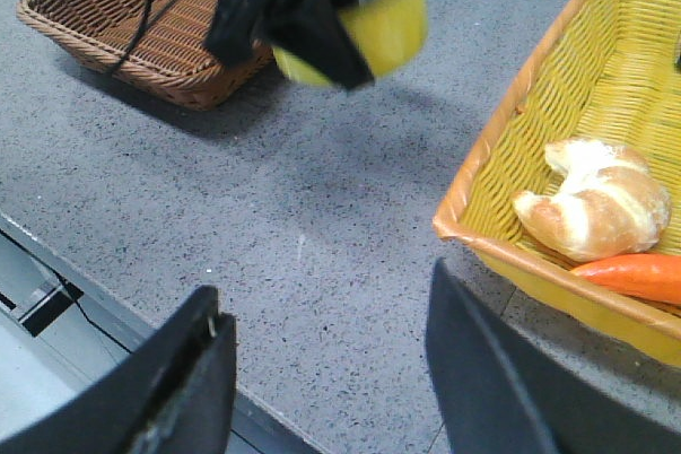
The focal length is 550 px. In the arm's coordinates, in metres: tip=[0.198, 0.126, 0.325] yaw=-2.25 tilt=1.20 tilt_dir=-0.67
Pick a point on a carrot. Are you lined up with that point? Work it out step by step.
Carrot: at (644, 276)
Where the gripper would land if lowered straight down: below the image
Gap right in the image ~ 0.172 m
Gap up in the image ~ 0.128 m
Image right, in the arm's axes = (cos(yaw), sin(yaw)) = (cos(-2.25), sin(-2.25)) = (-0.628, -0.778)
Image up, in the arm's axes = (-sin(yaw), cos(yaw)) = (0.778, -0.628)
Move = gap right * image right + gap up * image up = 0.172 * (-0.628, -0.778) + 0.128 * (0.778, -0.628) = (-0.008, -0.214) m
Target = tip + move = (0.198, 0.126) + (-0.008, -0.214) = (0.190, -0.088) m
Distance to move = sqrt((-0.008)**2 + (-0.214)**2) = 0.214 m
Lined up (within 0.02 m)? 0.214 >= 0.02, so no
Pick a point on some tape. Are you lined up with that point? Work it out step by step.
Tape: at (385, 25)
Where the gripper would land if lowered straight down: below the image
Gap right in the image ~ 0.036 m
Gap up in the image ~ 0.237 m
Image right, in the arm's axes = (cos(yaw), sin(yaw)) = (cos(-2.25), sin(-2.25)) = (-0.628, -0.778)
Image up, in the arm's axes = (-sin(yaw), cos(yaw)) = (0.778, -0.628)
Move = gap right * image right + gap up * image up = 0.036 * (-0.628, -0.778) + 0.237 * (0.778, -0.628) = (0.162, -0.177) m
Target = tip + move = (0.198, 0.126) + (0.162, -0.177) = (0.360, -0.051) m
Distance to move = sqrt(0.162**2 + (-0.177)**2) = 0.240 m
Lined up (within 0.02 m)? 0.240 >= 0.02, so no
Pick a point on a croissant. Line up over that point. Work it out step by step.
Croissant: at (609, 210)
Where the gripper would land if lowered straight down: below the image
Gap right in the image ~ 0.159 m
Gap up in the image ~ 0.161 m
Image right, in the arm's axes = (cos(yaw), sin(yaw)) = (cos(-2.25), sin(-2.25)) = (-0.628, -0.778)
Image up, in the arm's axes = (-sin(yaw), cos(yaw)) = (0.778, -0.628)
Move = gap right * image right + gap up * image up = 0.159 * (-0.628, -0.778) + 0.161 * (0.778, -0.628) = (0.025, -0.225) m
Target = tip + move = (0.198, 0.126) + (0.025, -0.225) = (0.223, -0.099) m
Distance to move = sqrt(0.025**2 + (-0.225)**2) = 0.226 m
Lined up before moving (within 0.02 m)? 0.226 >= 0.02, so no
